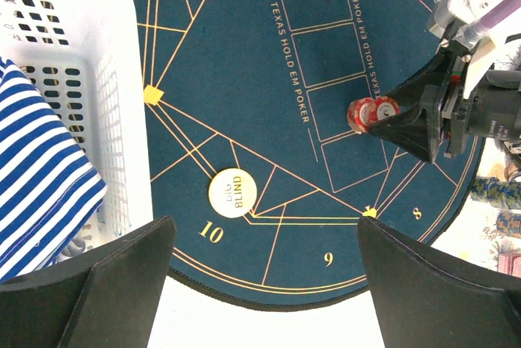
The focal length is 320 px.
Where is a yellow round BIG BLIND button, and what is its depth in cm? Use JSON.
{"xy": [232, 191], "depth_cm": 32.3}
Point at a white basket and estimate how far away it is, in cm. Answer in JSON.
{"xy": [68, 40], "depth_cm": 24.5}
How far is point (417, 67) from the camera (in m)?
0.420
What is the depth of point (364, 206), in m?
0.396
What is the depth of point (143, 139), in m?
0.200
